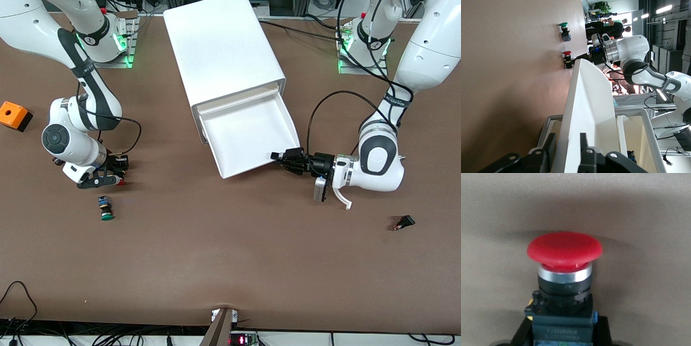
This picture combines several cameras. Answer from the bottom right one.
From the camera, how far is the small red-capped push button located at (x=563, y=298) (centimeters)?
Approximately 12.7 cm
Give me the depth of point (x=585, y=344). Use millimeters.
Approximately 135 mm
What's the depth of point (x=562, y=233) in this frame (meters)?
Approximately 0.140 m
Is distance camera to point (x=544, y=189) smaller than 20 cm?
Yep
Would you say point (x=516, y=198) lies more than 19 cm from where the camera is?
Nope
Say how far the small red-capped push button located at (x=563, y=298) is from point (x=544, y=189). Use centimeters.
Approximately 6.1 cm
